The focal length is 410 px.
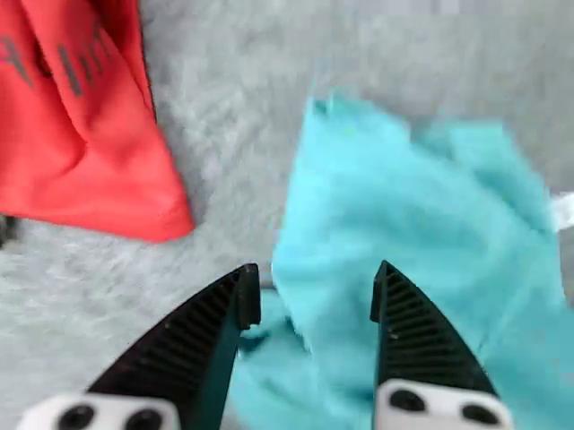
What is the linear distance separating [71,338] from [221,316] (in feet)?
0.501

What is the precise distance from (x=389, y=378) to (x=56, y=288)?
0.603 feet

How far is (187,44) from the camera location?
16.6 centimetres

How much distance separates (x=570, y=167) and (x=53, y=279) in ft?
0.854

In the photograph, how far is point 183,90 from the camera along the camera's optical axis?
172 millimetres

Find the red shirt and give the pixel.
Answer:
[80,116]

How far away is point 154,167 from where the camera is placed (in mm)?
168

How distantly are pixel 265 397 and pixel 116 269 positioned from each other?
106 mm

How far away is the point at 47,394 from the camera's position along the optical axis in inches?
9.12

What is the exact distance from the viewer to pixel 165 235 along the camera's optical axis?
0.600 ft

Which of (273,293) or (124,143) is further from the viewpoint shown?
(273,293)

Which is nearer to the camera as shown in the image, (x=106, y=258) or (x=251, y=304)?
(x=251, y=304)

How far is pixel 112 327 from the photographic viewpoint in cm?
21.6

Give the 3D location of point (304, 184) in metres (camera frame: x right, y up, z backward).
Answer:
(0.013, 0.012, -0.184)

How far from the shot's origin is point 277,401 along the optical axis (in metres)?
0.223

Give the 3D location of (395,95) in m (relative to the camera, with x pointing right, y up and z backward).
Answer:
(0.052, 0.050, -0.178)

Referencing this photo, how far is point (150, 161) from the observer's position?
0.546 ft
